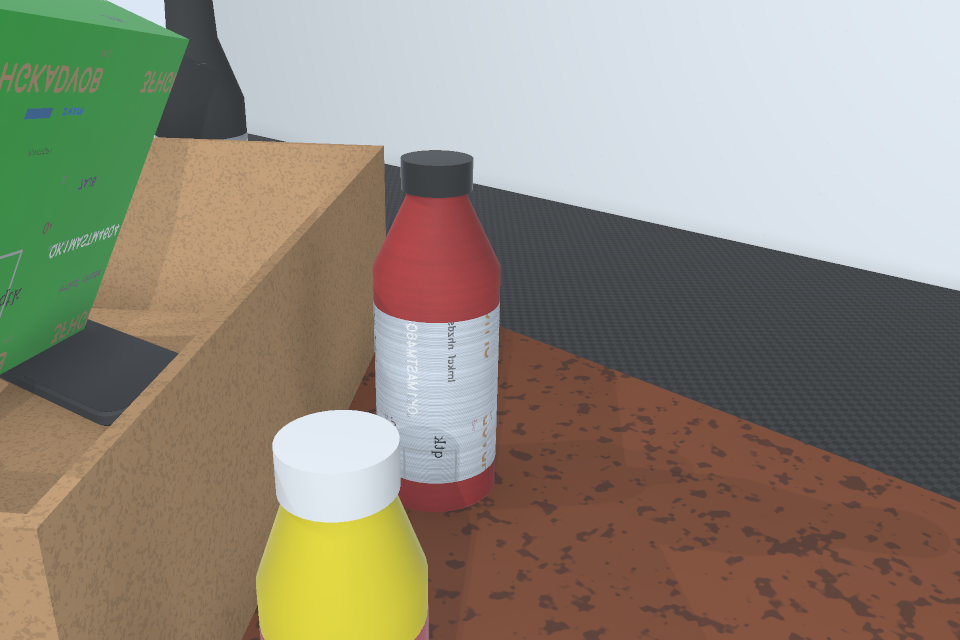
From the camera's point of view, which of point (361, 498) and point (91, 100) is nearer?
point (361, 498)

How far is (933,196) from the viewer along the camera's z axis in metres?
3.091

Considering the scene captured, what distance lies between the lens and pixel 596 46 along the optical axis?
376.7 centimetres

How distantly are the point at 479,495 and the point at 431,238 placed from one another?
12.4cm

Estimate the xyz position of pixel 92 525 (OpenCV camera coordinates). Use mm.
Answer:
(-91, 48, 211)

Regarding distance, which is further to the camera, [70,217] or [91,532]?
[70,217]

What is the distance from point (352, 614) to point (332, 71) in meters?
4.903

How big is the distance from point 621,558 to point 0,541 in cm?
25.0

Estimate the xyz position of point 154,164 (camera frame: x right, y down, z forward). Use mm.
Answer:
(-206, -98, 568)

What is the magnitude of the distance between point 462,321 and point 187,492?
0.456 ft

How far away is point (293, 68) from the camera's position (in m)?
5.039

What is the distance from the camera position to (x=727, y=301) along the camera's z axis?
298.3 cm

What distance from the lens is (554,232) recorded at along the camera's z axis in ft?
12.056

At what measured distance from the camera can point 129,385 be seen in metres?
0.487

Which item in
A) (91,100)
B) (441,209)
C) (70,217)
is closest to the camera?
(441,209)

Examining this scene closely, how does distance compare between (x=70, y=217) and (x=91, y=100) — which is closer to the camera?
(x=91, y=100)

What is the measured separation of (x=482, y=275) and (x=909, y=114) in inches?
123.84

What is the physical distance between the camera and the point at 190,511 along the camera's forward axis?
0.272m

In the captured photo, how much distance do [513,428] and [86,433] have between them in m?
0.218

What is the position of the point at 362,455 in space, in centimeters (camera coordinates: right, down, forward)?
(-2.7, 3.1, 20.7)

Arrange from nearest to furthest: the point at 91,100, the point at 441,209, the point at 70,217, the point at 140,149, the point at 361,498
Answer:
the point at 361,498 → the point at 441,209 → the point at 91,100 → the point at 70,217 → the point at 140,149

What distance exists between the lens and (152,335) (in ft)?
1.869

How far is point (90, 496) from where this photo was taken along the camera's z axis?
0.210m
